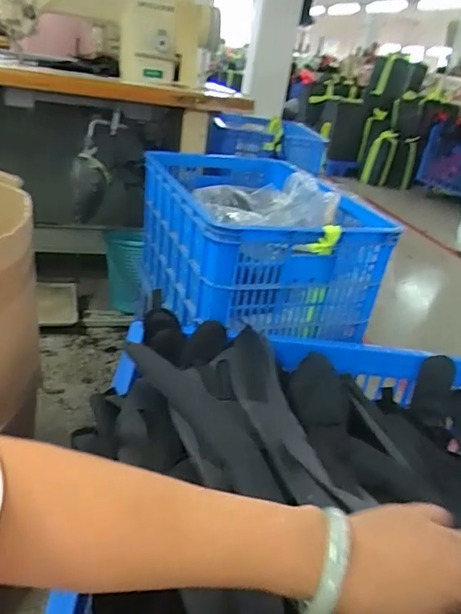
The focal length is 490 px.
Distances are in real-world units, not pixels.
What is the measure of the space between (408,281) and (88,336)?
1787mm

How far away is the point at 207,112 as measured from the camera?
4.474 feet

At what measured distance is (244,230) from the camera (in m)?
0.844

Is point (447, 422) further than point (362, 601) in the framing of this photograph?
Yes

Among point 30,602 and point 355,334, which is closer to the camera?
point 30,602

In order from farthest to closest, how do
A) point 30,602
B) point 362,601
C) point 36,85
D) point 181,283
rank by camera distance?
point 36,85 → point 181,283 → point 30,602 → point 362,601

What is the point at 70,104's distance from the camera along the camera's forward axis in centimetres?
132.6

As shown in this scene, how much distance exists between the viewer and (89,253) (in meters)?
1.749

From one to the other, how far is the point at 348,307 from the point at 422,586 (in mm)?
753

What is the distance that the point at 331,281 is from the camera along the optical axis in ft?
3.195

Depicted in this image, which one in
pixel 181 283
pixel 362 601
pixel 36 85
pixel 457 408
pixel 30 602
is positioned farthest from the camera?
pixel 36 85

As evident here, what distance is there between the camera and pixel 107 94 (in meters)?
1.274

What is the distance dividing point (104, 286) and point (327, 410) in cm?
124.3

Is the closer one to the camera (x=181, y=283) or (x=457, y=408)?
(x=457, y=408)

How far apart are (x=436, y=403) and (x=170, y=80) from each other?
112.0 cm

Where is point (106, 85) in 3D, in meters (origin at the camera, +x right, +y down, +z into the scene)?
(-0.316, -0.562, 1.244)

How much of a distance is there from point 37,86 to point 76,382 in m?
0.780

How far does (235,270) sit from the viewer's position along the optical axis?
0.890 m

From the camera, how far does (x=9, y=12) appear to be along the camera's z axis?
4.234 ft

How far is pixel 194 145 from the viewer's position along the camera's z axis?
1493 mm

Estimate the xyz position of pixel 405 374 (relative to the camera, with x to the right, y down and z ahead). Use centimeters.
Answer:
(32.9, 12.7, 91.9)

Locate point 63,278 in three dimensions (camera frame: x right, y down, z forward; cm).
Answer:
(-60.1, -10.2, 176.2)

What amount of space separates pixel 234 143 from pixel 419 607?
5.903ft
